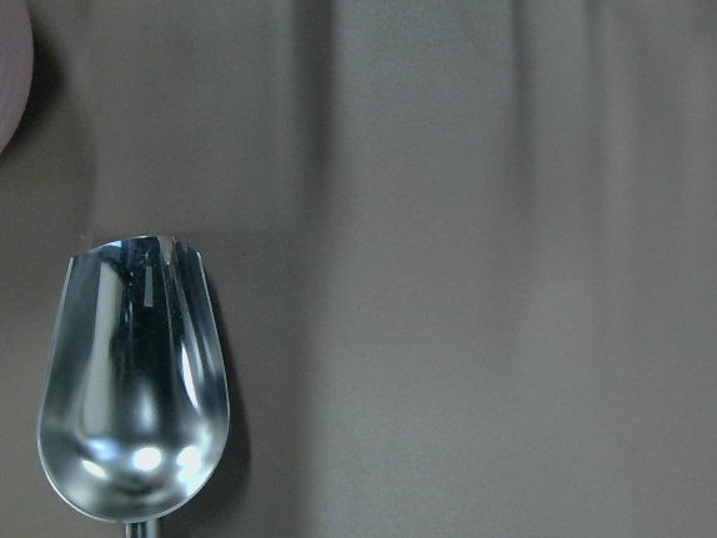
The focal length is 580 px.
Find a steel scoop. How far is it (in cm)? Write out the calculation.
Location: (131, 376)
Endpoints: (43, 400), (233, 433)
Size in the image = √((233 - 43)² + (433 - 400)²) = 193 px
Actual size ≈ 9.6 cm
Distance from the camera = focal length · actual size / size in the image = 580 · 9.6 / 193 = 28.8 cm
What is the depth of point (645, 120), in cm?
32.2
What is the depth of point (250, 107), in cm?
32.2
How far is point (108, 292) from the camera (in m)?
0.30
